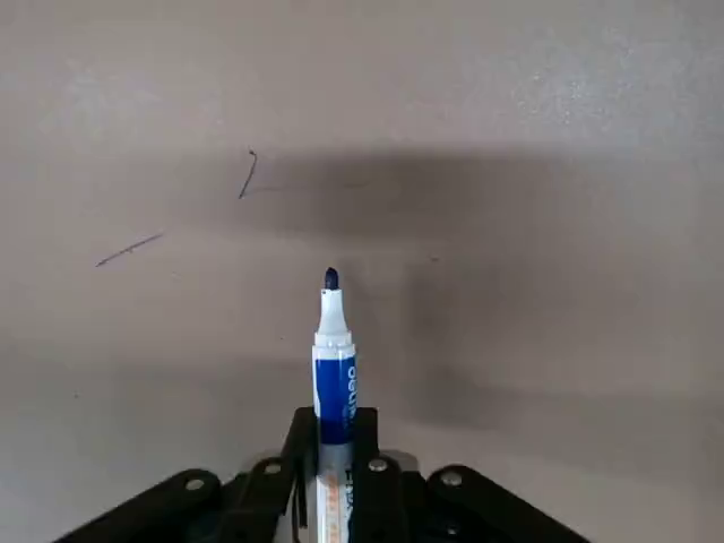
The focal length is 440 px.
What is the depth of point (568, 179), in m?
0.149
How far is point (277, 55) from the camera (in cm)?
16.5
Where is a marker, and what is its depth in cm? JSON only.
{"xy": [333, 351], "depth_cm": 13.9}
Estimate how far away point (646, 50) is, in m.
0.134
